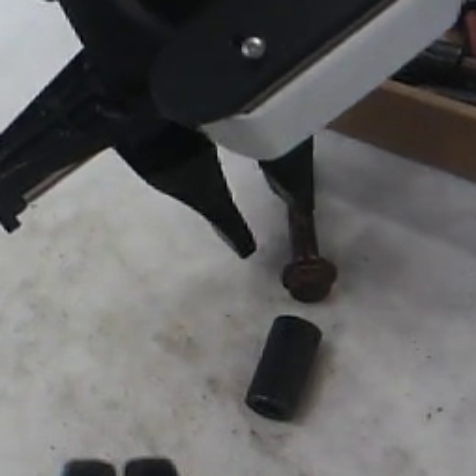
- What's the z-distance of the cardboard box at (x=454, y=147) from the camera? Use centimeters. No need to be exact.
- 35 cm.
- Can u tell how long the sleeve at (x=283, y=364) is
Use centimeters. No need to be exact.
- 4 cm.
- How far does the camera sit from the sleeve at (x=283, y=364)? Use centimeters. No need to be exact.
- 32 cm.
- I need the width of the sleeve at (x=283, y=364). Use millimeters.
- 19 mm.
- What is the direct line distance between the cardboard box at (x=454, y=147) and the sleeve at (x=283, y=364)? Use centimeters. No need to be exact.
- 11 cm.
